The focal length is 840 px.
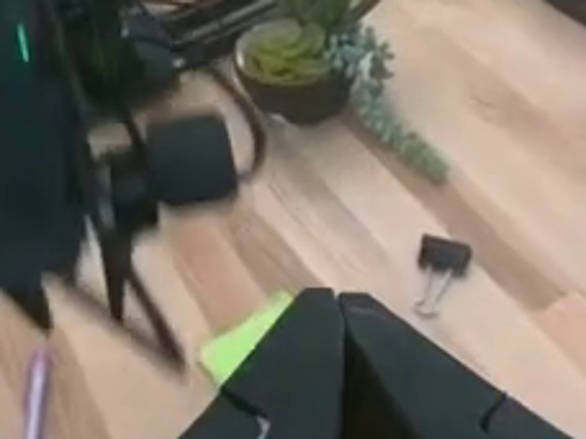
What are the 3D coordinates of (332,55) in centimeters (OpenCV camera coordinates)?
(3.0, -12.7, 63.9)

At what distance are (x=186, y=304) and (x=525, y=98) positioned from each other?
31.3 centimetres

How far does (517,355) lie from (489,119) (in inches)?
8.35

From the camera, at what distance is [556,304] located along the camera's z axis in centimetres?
54.0

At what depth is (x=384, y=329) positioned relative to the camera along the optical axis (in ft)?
0.304

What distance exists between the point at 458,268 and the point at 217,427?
1.674 ft

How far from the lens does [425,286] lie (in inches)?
22.19

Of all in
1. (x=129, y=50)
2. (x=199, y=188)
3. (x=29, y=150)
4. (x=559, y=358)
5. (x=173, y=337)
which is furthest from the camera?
(x=129, y=50)

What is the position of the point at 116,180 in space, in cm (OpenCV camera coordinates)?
(-8.2, -1.8, 38.5)

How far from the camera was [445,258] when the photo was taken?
0.567 meters

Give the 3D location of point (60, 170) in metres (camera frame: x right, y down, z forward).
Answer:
(-0.085, -0.018, 0.299)

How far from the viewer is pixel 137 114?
725mm

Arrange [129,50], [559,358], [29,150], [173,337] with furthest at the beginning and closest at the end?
[129,50] → [173,337] → [559,358] → [29,150]

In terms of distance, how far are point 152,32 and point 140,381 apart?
1.112ft

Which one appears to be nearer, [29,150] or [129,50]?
[29,150]

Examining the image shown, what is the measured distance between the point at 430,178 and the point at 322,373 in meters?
0.556

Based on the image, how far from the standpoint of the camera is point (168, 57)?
28.84 inches

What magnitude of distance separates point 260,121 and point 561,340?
0.987 ft

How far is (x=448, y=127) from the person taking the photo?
660 millimetres

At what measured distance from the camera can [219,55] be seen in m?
0.761

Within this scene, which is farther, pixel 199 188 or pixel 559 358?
pixel 559 358

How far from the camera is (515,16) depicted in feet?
2.413
